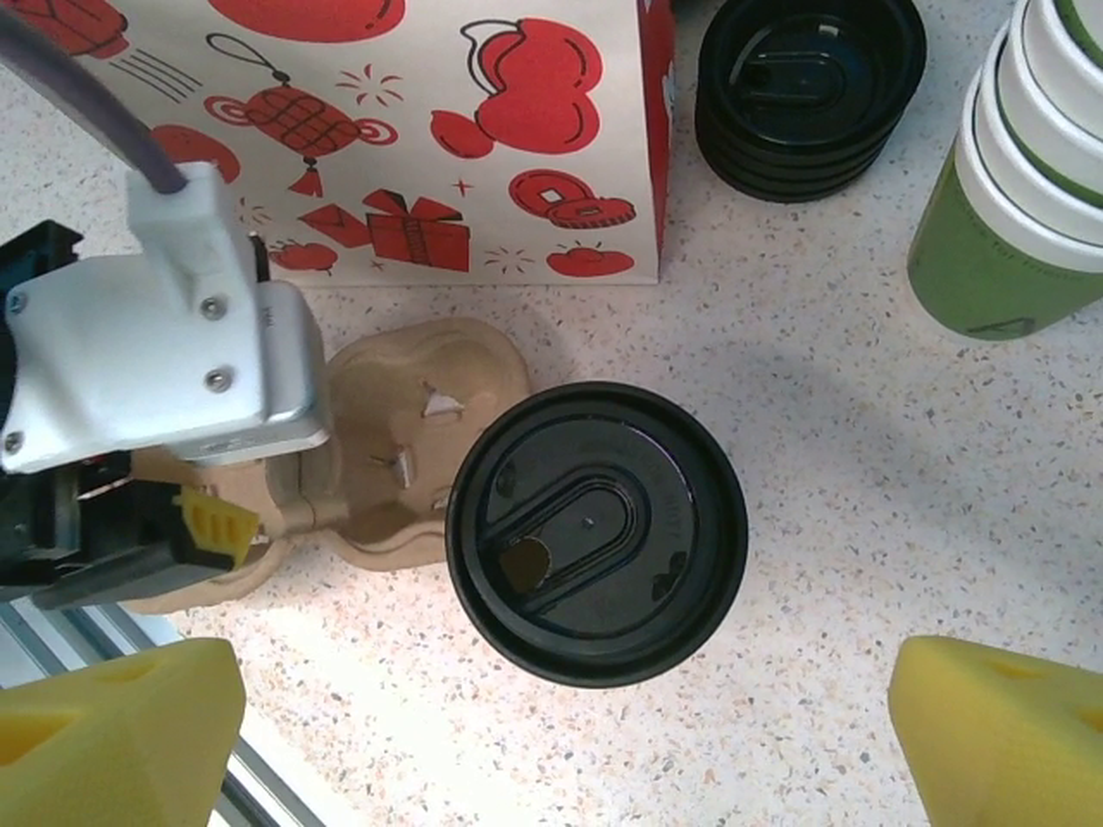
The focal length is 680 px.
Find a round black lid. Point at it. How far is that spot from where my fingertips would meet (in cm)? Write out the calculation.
Where the fingertips would meet: at (564, 671), depth ~ 9.3 cm
Round black lid: at (598, 531), depth ~ 18.8 cm
Ahead = object depth - fingertip depth = 18.8 - 9.3 = 9.5 cm
Right of the fingertips ~ 1.1 cm
Down from the fingertips ~ -0.4 cm
Straight-line distance = sqrt(ahead**2 + right**2 + down**2) = sqrt(9.5**2 + 1.1**2 + (-0.4)**2) = 9.6 cm
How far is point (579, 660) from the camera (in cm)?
18.4
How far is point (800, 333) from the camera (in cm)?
31.0
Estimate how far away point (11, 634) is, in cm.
34.9
